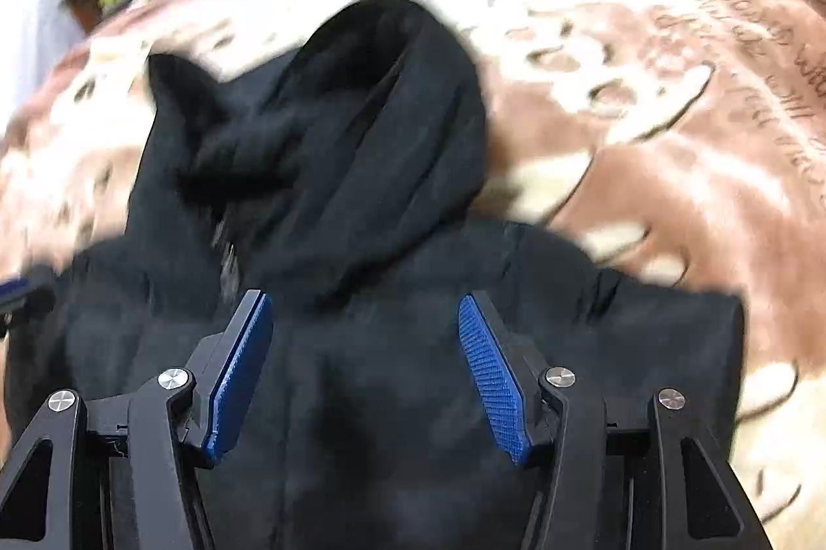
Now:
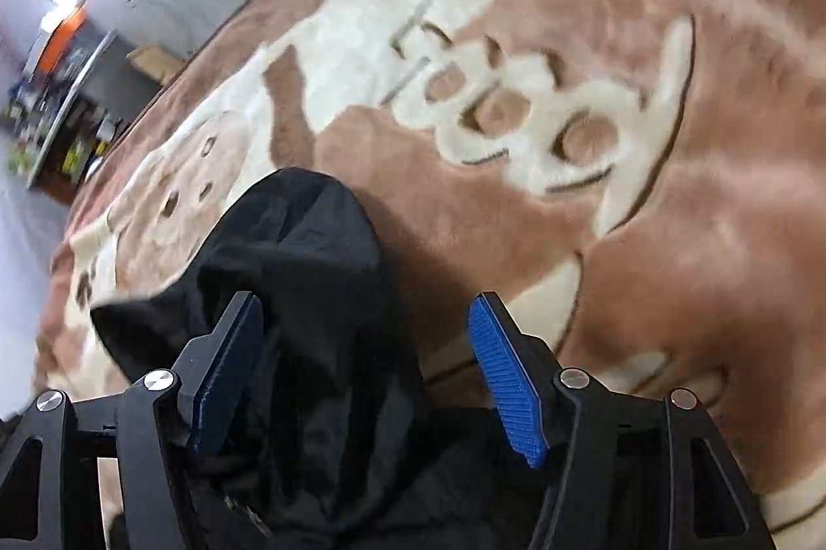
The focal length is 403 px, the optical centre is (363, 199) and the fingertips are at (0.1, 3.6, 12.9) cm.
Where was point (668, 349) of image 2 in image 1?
[648, 222]
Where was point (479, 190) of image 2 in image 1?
[527, 96]
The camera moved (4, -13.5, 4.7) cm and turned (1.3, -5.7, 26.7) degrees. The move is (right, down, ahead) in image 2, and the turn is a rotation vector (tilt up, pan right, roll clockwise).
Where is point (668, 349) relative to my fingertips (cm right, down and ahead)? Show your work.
In image 1: (648, 222)
Lens distortion: too large to triangulate
Depth ≈ 14.2 cm
Right of the camera ≈ 14.8 cm
Down from the camera ≈ 7.3 cm
Offset = (right, down, depth) − fingertips = (14.8, 7.3, 14.2) − (0.1, 3.6, 12.9) = (14.7, 3.7, 1.3) cm
Between the fingers? no
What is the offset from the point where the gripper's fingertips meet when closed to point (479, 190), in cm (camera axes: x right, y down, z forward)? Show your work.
In image 1: (527, 96)
Lens distortion: too large to triangulate
Depth ≈ 25.5 cm
Right of the camera ≈ 7.6 cm
Down from the camera ≈ -0.6 cm
Offset = (right, down, depth) − fingertips = (7.6, -0.6, 25.5) − (0.1, 3.6, 12.9) = (7.5, -4.2, 12.6) cm
Between the fingers? no
